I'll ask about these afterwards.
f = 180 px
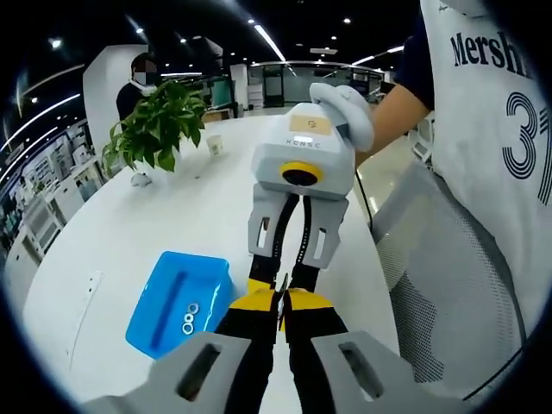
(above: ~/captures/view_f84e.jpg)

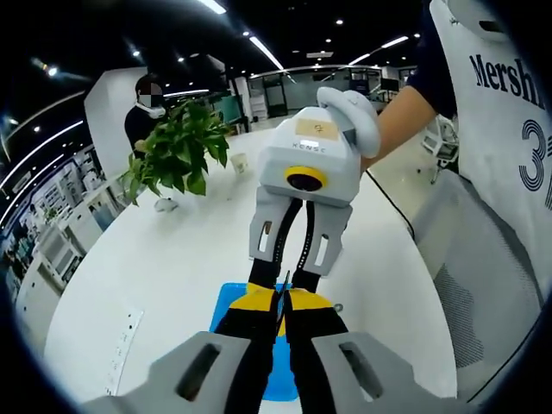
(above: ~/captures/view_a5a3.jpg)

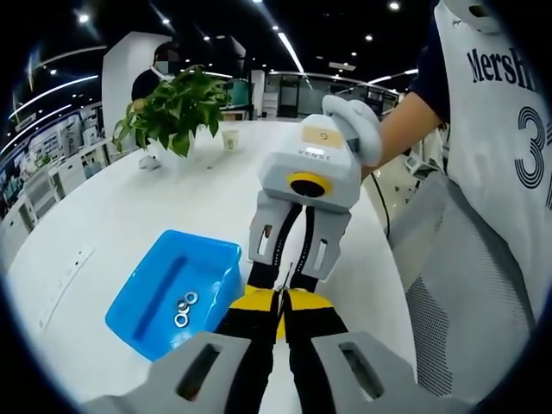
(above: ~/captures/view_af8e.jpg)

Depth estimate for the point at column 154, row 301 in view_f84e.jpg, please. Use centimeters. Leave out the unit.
19.9
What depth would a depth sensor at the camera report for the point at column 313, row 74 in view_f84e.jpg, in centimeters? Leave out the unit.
464.8
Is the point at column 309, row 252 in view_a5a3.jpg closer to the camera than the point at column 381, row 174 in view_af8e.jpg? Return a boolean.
True
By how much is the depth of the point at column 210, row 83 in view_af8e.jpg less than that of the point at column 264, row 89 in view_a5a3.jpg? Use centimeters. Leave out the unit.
473.0
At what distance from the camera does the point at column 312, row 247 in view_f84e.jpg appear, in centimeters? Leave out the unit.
14.7
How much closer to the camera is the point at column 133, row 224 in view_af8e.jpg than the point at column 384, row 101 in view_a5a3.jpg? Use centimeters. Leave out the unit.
345.6
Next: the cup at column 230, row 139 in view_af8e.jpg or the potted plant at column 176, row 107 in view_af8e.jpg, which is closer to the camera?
potted plant
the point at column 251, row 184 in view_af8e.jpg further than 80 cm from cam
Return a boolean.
False
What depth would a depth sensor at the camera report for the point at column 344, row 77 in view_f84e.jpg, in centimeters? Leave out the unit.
445.9
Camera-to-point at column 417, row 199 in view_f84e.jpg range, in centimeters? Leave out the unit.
24.8
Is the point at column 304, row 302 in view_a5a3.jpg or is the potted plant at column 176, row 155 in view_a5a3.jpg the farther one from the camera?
potted plant at column 176, row 155 in view_a5a3.jpg
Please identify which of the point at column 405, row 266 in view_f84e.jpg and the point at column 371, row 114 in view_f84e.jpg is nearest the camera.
point at column 371, row 114 in view_f84e.jpg
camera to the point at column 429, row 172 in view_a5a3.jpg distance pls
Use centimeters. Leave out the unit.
189.0
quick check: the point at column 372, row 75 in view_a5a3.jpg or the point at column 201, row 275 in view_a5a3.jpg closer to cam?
point at column 201, row 275 in view_a5a3.jpg
